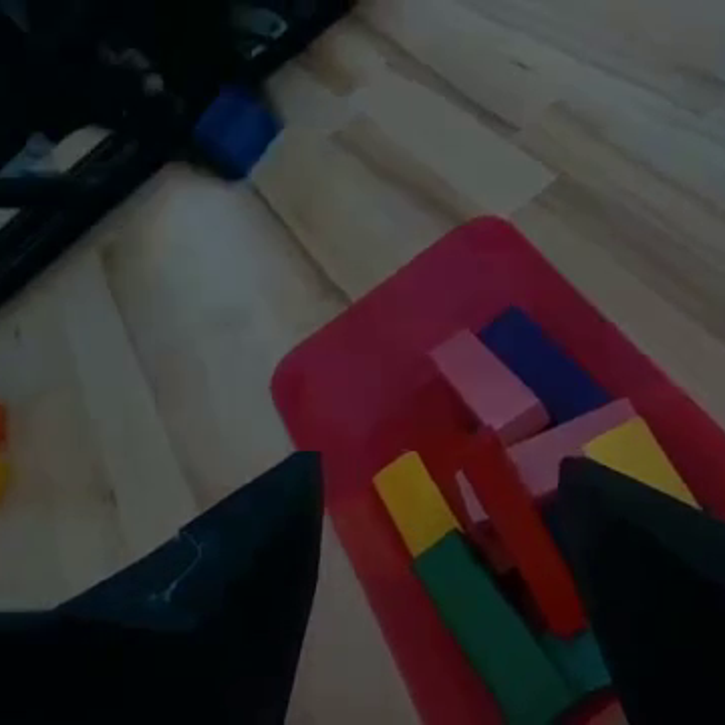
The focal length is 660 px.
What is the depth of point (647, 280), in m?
0.31
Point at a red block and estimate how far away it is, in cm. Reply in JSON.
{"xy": [504, 494], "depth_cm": 23.1}
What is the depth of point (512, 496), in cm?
23.0
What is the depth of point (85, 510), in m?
0.40
